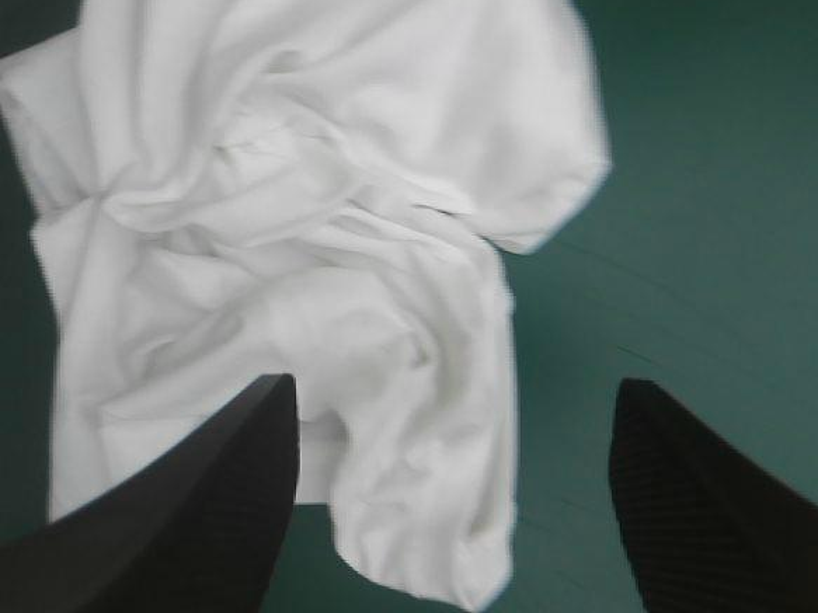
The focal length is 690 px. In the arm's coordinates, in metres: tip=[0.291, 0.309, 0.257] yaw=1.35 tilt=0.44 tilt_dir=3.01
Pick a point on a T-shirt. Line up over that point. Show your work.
T-shirt: at (310, 192)
Where the gripper would land: (465, 358)
Error right in the image ≈ -0.054 m
Error up in the image ≈ 0.058 m
Image right, in the arm's axes = (cos(yaw), sin(yaw)) = (cos(1.35), sin(1.35)) = (0.219, 0.976)
Image up, in the arm's axes = (-sin(yaw), cos(yaw)) = (-0.976, 0.219)
Move = error right × image right + error up × image up = -0.054 × (0.219, 0.976) + 0.058 × (-0.976, 0.219) = (-0.068, -0.040) m
New position = tip + move = (0.291, 0.309) + (-0.068, -0.040) = (0.223, 0.269) m
Distance to move = √((-0.068)² + (-0.040)²) = 0.079 m
Already lined up (within 0.02 m)? 0.079 ≥ 0.02, so no
